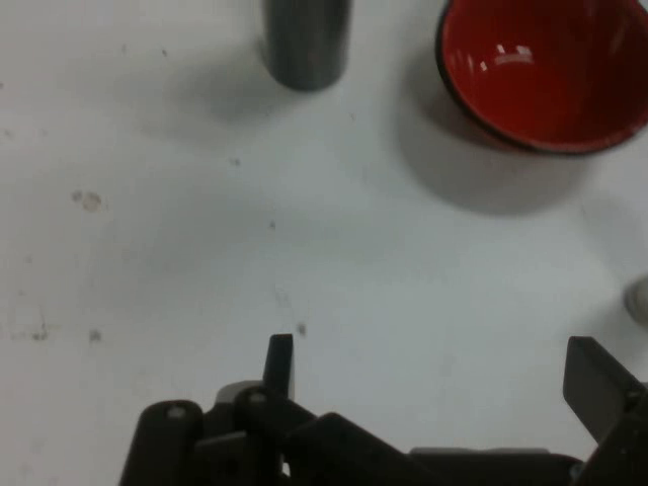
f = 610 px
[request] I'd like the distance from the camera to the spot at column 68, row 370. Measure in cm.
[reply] 38.2
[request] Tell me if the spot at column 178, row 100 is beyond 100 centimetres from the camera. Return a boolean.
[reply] false
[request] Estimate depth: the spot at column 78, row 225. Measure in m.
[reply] 0.417
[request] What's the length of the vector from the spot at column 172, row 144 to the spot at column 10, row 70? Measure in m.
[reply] 0.137
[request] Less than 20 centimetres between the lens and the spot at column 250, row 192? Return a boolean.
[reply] false
